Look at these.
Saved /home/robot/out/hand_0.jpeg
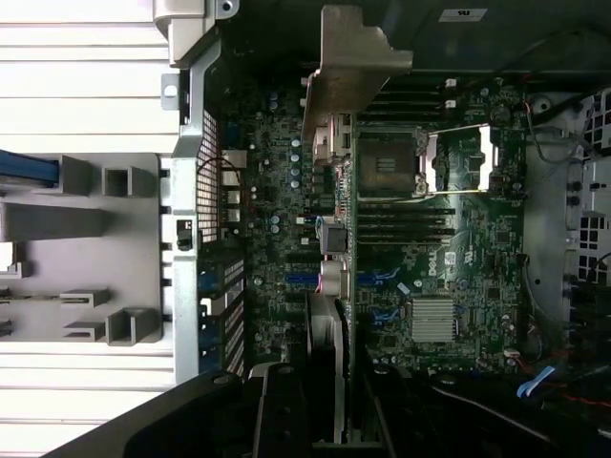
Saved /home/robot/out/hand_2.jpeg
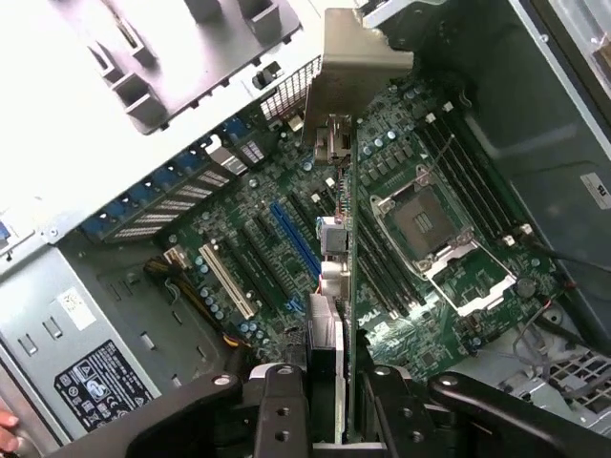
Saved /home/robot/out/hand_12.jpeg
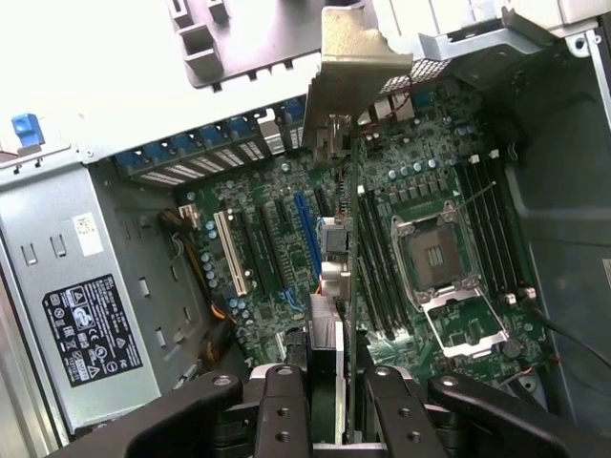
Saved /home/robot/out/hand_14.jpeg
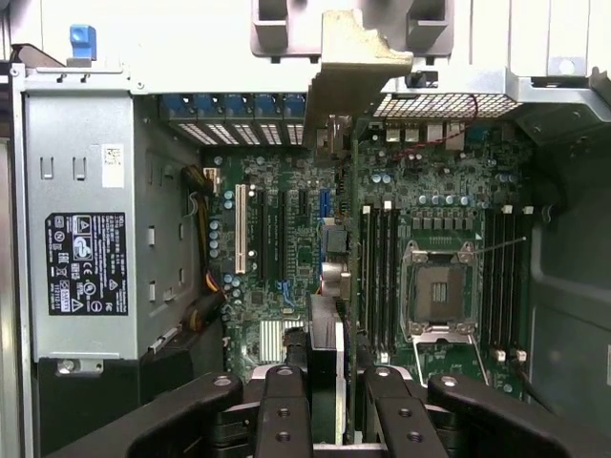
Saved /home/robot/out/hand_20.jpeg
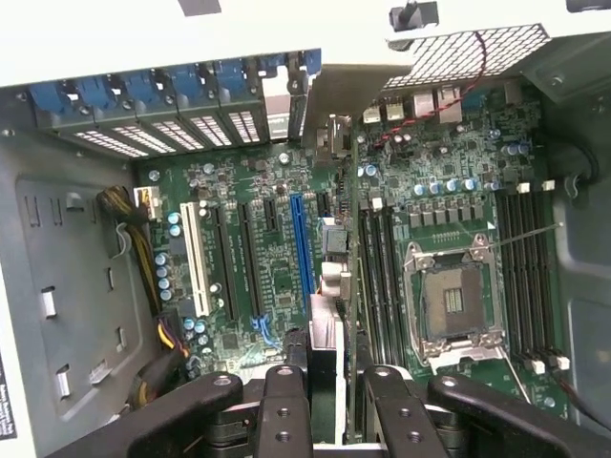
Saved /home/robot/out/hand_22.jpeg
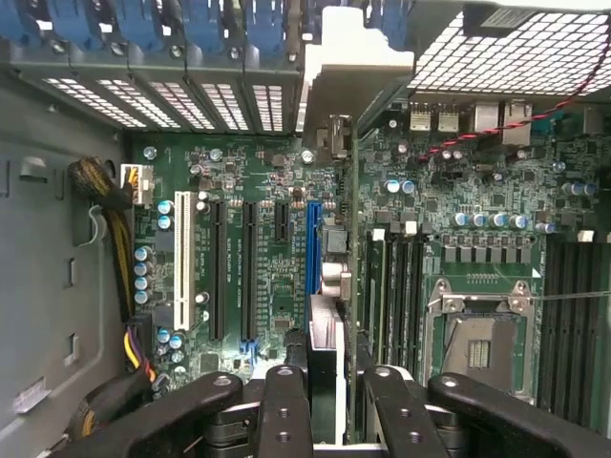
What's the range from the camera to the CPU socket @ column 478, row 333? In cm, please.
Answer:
25.4 centimeters or so.
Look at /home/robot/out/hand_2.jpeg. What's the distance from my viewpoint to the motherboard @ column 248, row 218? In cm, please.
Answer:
Estimated at 38.7 centimeters.
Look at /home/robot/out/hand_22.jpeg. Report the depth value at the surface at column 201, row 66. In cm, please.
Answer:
Looks like 13.3 centimeters.
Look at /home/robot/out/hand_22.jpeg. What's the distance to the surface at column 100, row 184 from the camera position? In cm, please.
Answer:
That's 17.3 centimeters.
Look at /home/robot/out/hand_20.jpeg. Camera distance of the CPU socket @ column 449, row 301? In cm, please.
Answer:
Depth: 30.5 centimeters.
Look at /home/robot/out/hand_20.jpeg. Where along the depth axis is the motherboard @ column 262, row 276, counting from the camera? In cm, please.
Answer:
29.7 centimeters.
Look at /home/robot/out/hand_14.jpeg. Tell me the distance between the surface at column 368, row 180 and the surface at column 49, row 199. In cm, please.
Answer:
Somewhere around 26.6 centimeters.
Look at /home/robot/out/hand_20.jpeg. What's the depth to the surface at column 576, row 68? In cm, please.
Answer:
Maybe 21.6 centimeters.
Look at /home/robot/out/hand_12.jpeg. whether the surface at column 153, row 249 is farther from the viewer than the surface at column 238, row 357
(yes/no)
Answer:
no
